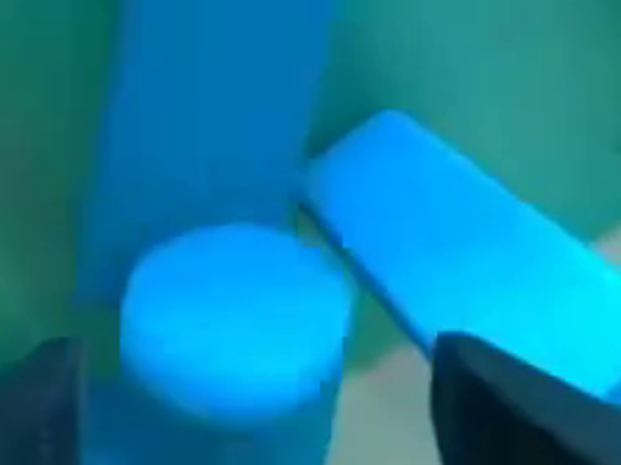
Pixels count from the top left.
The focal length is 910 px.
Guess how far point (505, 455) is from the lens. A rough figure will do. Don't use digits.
Nine centimetres.
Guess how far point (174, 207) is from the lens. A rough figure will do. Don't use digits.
Thirteen centimetres.
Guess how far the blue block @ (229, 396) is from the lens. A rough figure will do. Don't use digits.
Eleven centimetres.
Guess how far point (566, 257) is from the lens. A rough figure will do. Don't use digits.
Twelve centimetres.
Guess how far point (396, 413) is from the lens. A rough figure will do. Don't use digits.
Twenty-one centimetres.
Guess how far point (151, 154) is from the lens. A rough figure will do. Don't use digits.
Thirteen centimetres.
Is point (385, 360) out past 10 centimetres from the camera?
Yes.
